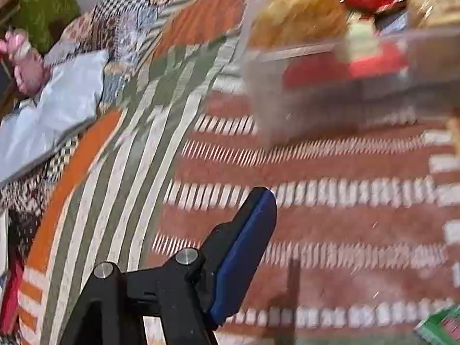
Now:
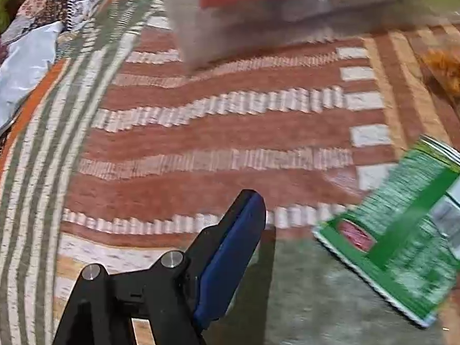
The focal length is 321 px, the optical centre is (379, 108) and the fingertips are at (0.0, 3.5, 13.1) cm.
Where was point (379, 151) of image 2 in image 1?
out of view
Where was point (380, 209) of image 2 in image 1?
out of view
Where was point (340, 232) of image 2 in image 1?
[443, 327]
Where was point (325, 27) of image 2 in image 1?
[407, 107]
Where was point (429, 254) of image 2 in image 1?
out of view
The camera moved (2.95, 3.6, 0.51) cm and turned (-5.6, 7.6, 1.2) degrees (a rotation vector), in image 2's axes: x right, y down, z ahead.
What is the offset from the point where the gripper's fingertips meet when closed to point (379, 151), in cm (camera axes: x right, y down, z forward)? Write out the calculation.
Same point in image 1: out of view, so can't triangulate
Depth by eye ≈ 16.3 cm
Right of the camera = (x − centre x) × depth / focal length = (379 − 379) × 16.3 / 321 = 0.0 cm
Down from the camera = (y − centre y) × depth / focal length = (151 − 108) × 16.3 / 321 = 2.2 cm
Offset = (right, down, depth) − fingertips = (0.0, 2.2, 16.3) − (0.0, 3.5, 13.1) = (0.0, -1.3, 3.2) cm
Would closing now pinch that exact spot? no
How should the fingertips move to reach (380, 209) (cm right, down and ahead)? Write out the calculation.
Same point in image 1: out of view, so can't triangulate
Depth by eye ≈ 12.5 cm
Right of the camera ≈ 0.0 cm
Down from the camera ≈ 4.1 cm
Offset = (right, down, depth) − fingertips = (0.0, 4.1, 12.5) − (0.0, 3.5, 13.1) = (0.0, 0.6, -0.6) cm
Would closing now pinch that exact spot? yes
